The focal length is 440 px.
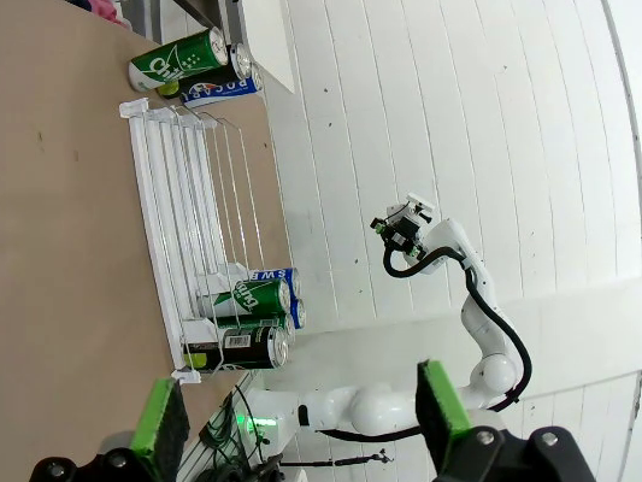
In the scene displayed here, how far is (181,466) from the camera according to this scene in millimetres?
762

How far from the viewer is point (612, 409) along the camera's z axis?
6.475 feet

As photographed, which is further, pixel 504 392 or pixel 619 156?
pixel 619 156

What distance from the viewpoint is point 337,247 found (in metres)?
2.115

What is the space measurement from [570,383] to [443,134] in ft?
4.765

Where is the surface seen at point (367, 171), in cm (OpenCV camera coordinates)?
(22.3, -32.9, 205.1)

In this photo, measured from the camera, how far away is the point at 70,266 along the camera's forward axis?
15.23 inches

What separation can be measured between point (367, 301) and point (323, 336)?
290 millimetres

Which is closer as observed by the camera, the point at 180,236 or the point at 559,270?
the point at 180,236

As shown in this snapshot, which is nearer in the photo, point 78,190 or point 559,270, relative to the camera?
point 78,190

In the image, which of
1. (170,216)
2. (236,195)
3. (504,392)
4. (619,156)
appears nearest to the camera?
(170,216)

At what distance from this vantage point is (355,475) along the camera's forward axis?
89.26 inches

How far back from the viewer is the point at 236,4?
108.9cm

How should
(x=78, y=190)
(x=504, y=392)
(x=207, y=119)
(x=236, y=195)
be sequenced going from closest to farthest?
(x=78, y=190)
(x=207, y=119)
(x=236, y=195)
(x=504, y=392)

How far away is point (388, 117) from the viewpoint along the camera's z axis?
2.006m

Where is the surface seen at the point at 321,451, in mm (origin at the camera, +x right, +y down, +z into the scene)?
(4, 1172, 2249)

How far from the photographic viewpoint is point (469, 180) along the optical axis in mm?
1976

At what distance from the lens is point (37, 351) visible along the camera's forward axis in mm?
326

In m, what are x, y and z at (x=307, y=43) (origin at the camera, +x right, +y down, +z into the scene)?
(-0.062, -0.973, 2.012)

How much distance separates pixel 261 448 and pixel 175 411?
1086 mm

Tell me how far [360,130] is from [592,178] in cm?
119.0

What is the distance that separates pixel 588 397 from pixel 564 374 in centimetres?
26.5

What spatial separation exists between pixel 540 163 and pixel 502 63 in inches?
20.36
